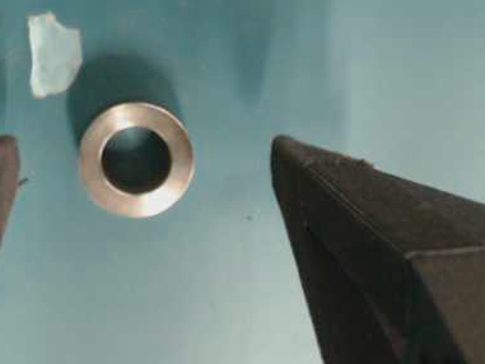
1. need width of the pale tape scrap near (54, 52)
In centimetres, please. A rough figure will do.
approximately 1 cm
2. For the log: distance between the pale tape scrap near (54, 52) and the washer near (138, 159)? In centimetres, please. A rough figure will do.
approximately 3 cm
